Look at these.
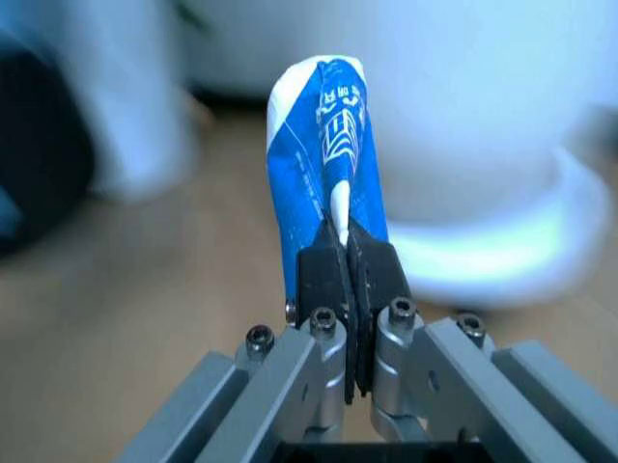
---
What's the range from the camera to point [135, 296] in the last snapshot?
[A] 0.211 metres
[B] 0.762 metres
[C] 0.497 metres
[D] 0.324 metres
[C]
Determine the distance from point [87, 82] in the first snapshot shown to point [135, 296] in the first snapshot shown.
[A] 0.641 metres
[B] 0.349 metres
[B]
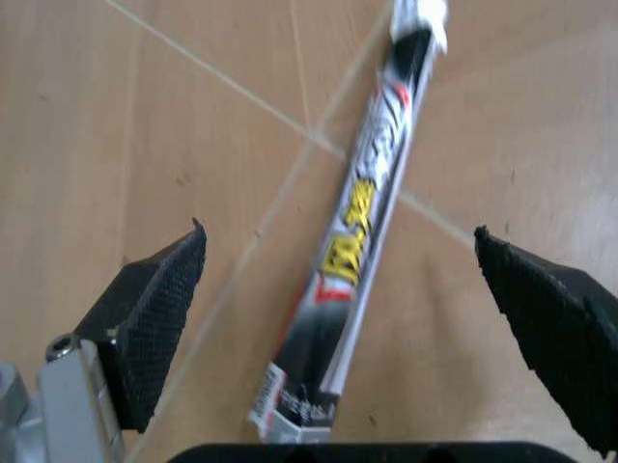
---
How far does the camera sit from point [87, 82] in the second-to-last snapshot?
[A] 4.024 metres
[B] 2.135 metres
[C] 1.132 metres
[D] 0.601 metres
[D]
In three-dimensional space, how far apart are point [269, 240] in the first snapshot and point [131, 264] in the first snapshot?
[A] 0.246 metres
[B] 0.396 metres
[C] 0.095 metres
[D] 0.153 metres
[A]
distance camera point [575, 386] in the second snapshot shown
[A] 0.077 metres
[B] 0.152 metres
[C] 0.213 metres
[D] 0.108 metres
[A]
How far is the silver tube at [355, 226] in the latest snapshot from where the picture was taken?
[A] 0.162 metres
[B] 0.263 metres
[A]
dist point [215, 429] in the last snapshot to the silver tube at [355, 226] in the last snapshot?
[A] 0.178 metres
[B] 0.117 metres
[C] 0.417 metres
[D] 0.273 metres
[B]
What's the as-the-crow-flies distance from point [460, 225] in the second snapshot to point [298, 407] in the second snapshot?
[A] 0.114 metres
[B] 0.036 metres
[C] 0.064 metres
[A]
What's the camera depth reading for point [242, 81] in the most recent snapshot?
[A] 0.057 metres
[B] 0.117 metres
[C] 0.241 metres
[C]
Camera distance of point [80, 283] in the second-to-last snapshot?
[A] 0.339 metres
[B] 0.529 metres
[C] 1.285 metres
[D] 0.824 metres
[B]
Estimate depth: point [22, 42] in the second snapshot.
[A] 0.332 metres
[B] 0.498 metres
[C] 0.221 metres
[A]
